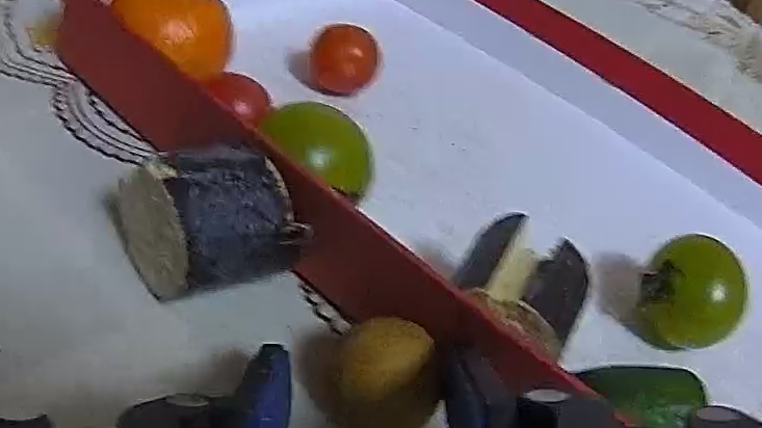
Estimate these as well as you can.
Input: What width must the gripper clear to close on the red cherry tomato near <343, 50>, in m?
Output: 0.025
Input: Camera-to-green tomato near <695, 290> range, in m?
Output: 0.212
